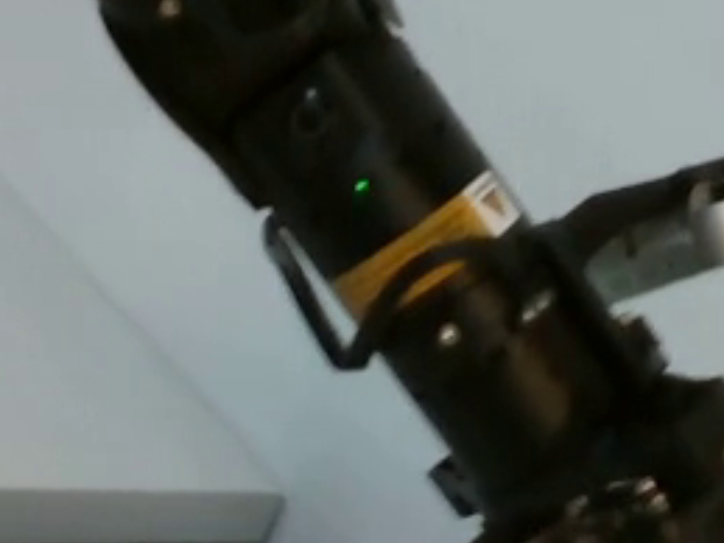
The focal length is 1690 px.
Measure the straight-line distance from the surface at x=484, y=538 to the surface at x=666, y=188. Around 11 centimetres, point to point.
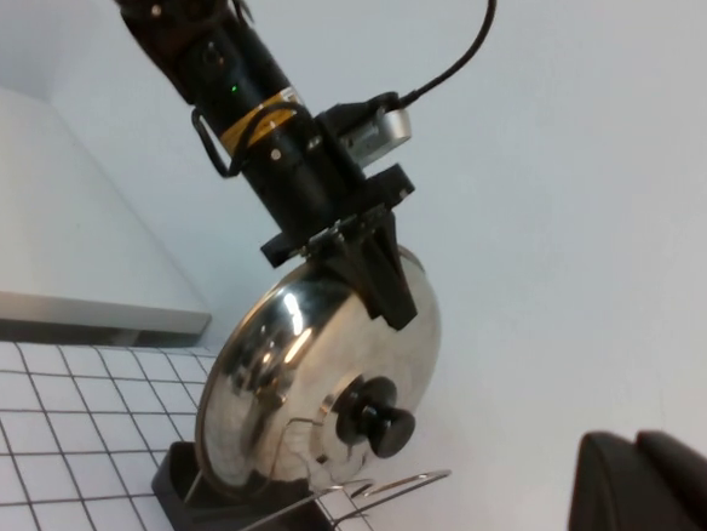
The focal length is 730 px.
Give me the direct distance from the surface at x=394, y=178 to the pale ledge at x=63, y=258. roughly 52 centimetres
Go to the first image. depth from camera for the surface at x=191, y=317 The camera is 99 centimetres from the surface at x=191, y=317.
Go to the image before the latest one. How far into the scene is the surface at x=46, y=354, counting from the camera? I'd say 93 centimetres.
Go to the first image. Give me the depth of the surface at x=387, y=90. Roughly 41 centimetres from the viewpoint.
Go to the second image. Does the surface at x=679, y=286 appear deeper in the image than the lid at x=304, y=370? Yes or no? Yes
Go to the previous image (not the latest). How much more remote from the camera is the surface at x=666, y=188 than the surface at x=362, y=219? Depth difference is 7 centimetres.
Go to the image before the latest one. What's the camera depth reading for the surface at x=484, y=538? 43 centimetres from the camera.
